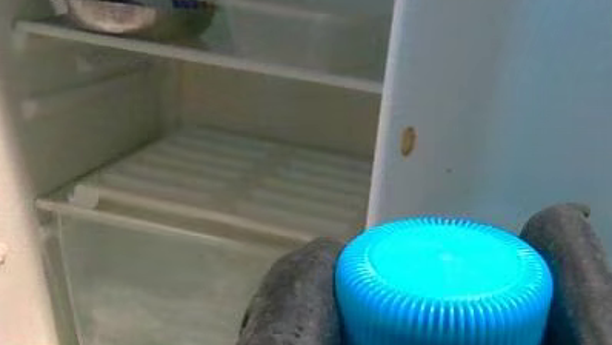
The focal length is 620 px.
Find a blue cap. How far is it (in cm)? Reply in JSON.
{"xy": [443, 298], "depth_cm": 7.3}
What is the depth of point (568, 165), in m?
0.341
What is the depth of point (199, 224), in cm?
63.0
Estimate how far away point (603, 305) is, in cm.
7.4
